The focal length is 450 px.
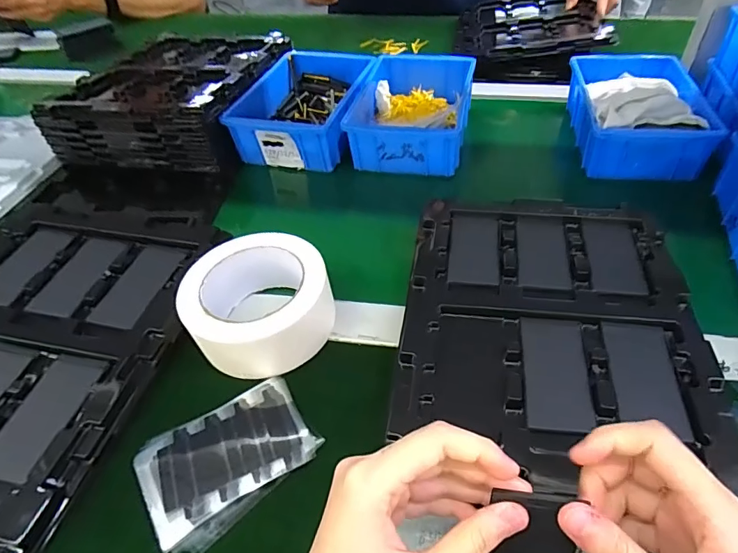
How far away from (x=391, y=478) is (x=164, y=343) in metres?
0.267

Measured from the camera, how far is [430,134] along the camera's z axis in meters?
0.504

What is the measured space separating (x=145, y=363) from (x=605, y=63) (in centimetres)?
65.3

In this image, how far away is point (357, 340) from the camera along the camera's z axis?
38.5cm

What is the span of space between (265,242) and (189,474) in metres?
0.183

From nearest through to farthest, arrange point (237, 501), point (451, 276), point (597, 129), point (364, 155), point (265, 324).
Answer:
1. point (237, 501)
2. point (265, 324)
3. point (451, 276)
4. point (597, 129)
5. point (364, 155)

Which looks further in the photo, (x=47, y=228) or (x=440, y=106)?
(x=440, y=106)

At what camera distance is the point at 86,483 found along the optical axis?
12.93 inches

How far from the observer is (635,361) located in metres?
0.302

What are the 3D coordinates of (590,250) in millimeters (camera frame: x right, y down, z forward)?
(200, -24, 387)

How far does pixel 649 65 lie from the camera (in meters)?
0.578

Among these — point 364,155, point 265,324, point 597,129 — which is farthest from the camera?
point 364,155

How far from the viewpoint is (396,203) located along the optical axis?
57.4cm

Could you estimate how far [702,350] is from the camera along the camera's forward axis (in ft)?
0.977

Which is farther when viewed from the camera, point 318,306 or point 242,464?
point 318,306

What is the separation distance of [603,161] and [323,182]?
0.336 meters

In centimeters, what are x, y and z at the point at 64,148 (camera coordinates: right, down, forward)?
(-38.6, -16.4, 62.6)

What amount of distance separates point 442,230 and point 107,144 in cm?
43.6

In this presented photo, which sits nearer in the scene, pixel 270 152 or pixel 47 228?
pixel 47 228

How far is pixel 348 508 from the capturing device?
0.634ft

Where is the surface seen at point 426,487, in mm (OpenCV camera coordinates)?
(30, 106, 225)

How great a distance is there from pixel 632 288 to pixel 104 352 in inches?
16.79

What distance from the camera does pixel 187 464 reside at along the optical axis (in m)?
0.326
